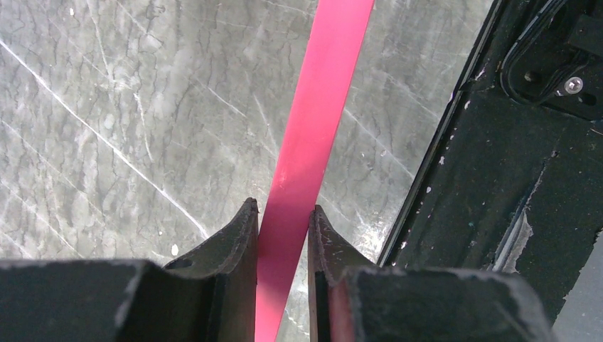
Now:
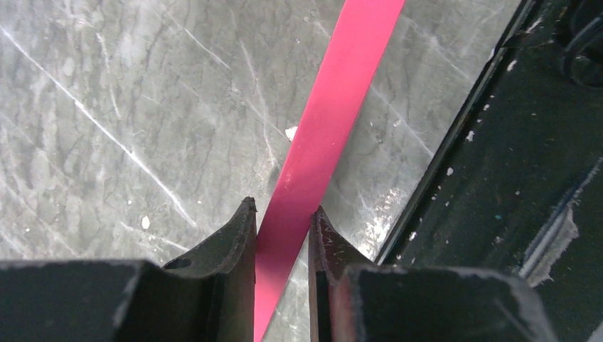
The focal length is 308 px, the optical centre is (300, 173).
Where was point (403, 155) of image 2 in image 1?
[390, 179]
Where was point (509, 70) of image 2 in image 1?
[465, 108]
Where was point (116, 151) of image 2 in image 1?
[148, 189]
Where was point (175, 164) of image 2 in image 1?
[200, 197]
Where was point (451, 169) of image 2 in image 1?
[429, 187]
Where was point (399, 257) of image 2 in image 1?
[394, 264]
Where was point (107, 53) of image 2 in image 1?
[142, 109]
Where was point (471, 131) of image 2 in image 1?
[442, 156]
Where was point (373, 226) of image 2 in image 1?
[371, 239]
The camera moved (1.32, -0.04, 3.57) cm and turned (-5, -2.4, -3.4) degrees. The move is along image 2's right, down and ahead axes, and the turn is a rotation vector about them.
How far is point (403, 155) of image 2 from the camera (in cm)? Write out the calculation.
Same point in image 1: (390, 179)
Lens distortion: small
Without the rotation = (390, 179) rotated by (5, 2.4, 3.4) degrees = (405, 158)
Shift in y = 158 - 155 = 3 px, too small to triangulate
Depth ≈ 16.5 cm
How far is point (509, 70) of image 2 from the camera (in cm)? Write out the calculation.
Same point in image 1: (465, 108)
Lens distortion: small
Without the rotation = (465, 108) rotated by (5, 2.4, 3.4) degrees = (490, 88)
Shift in x = 490 - 509 = -19 px
Pixels from centre = 490 - 300 = 190 px
Depth = (focal length · move right - pixels from centre · move ahead) / shift = (308 · 1.32 - 190 · 3.57) / (-19) = (406.56 - 678.3) / (-19) = -271.74 / (-19) = 14.3 cm
